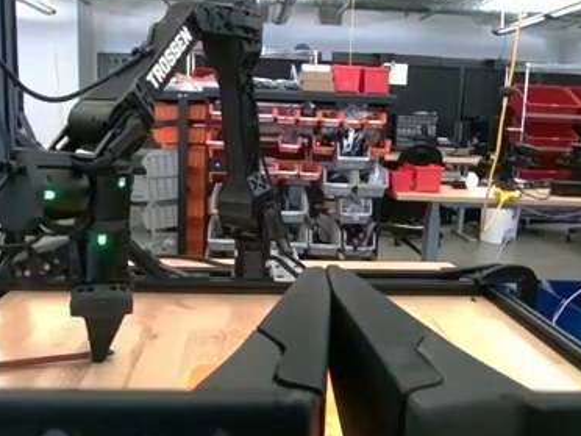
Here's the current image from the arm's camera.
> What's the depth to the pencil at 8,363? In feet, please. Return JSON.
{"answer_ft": 1.7}
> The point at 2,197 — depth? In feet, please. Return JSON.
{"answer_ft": 1.5}
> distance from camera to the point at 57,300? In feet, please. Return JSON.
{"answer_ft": 2.3}
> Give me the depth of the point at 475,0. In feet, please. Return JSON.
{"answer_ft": 15.4}
